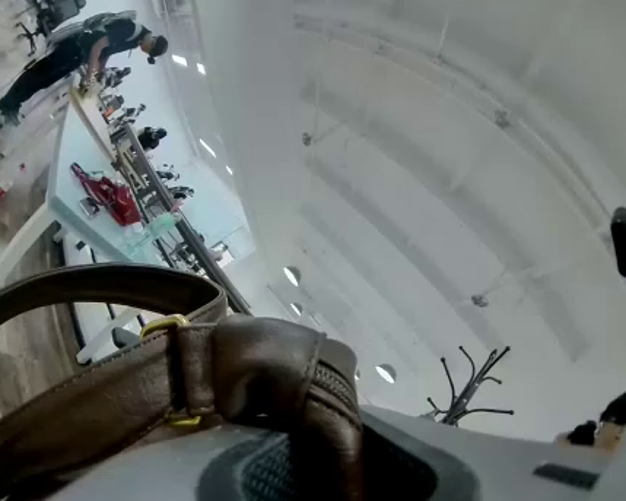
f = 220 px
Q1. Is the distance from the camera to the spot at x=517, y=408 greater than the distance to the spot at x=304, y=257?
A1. no

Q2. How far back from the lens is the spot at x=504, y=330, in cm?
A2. 245

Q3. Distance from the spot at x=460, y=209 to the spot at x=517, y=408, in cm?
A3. 380

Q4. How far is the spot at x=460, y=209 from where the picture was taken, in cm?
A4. 240

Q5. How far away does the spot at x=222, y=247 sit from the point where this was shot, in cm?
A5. 575

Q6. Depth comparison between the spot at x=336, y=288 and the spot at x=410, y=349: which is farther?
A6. spot at x=336, y=288

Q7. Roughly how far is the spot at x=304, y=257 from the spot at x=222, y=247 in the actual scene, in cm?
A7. 221

